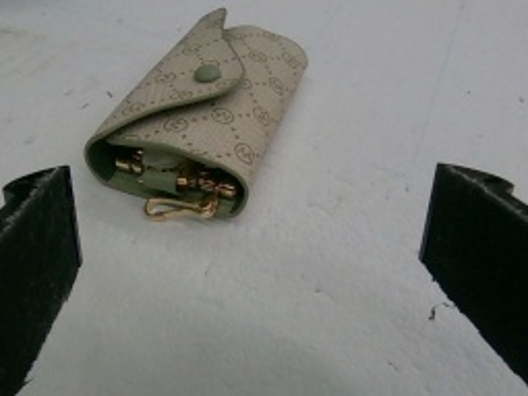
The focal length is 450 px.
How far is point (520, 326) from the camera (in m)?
0.078
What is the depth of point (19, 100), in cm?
21.5
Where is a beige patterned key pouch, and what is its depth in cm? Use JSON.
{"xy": [177, 148], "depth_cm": 15.5}
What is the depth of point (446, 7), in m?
0.294
